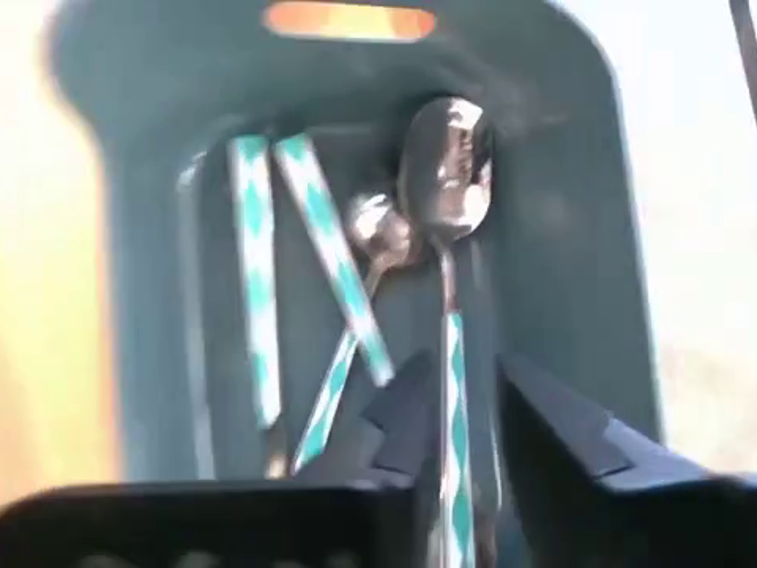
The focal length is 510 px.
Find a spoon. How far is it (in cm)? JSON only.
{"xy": [377, 227], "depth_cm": 17.7}
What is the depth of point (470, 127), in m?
0.167
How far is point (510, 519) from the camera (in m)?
0.182
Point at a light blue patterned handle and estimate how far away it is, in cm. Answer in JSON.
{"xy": [248, 149], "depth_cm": 16.6}
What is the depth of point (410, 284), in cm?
18.4
